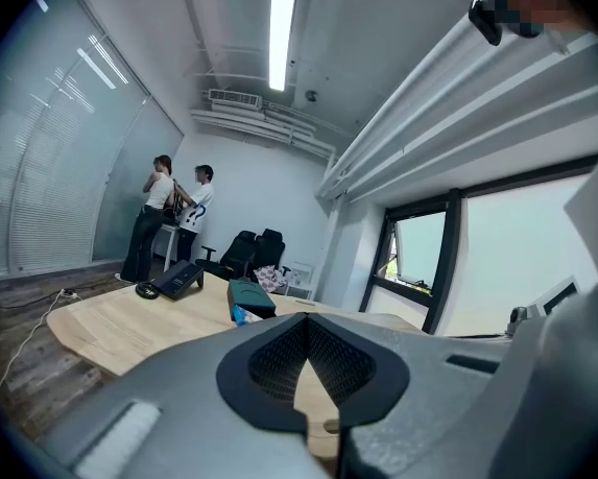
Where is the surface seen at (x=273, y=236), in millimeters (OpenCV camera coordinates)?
(-432, -54, 2697)

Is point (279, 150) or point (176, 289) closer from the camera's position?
point (176, 289)

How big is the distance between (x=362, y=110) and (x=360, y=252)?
220.0cm

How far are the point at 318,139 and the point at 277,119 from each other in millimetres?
828

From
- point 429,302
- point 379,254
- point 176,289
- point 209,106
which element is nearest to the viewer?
point 176,289

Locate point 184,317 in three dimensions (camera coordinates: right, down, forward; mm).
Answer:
(-360, 244, 408)

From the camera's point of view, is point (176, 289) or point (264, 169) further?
point (264, 169)

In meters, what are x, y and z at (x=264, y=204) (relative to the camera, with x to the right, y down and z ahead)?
(-0.626, -0.641, 2.787)

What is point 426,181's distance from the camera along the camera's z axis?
3.268 ft

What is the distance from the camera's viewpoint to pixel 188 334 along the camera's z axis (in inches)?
13.73

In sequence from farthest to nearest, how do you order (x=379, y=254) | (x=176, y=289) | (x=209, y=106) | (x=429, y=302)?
(x=209, y=106), (x=379, y=254), (x=429, y=302), (x=176, y=289)

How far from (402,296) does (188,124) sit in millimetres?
4359

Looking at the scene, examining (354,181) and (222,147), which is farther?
(222,147)

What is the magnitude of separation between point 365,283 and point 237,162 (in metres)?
2.980

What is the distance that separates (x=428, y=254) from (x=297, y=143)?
8.558 ft

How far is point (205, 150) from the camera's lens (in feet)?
8.621

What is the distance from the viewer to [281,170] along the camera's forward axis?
9.328 feet

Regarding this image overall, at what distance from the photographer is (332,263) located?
254.2 cm

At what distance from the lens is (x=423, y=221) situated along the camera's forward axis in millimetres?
1400

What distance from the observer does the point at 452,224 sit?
901 millimetres

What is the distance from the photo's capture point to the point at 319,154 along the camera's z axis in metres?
2.657

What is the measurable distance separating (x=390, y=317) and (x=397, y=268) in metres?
1.083

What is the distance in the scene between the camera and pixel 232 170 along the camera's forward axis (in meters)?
2.712
